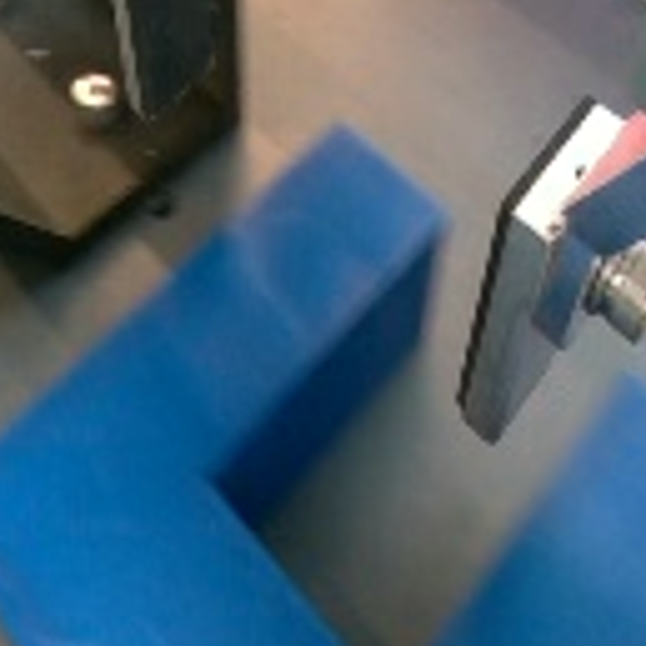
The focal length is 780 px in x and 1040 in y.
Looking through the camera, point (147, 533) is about 0.12 m away.
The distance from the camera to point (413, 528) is 0.16 m.
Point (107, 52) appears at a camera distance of 0.21 m.
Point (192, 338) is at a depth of 0.14 m.
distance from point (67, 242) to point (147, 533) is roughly 0.08 m
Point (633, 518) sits 0.13 m from the camera.
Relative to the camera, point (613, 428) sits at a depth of 0.14 m.
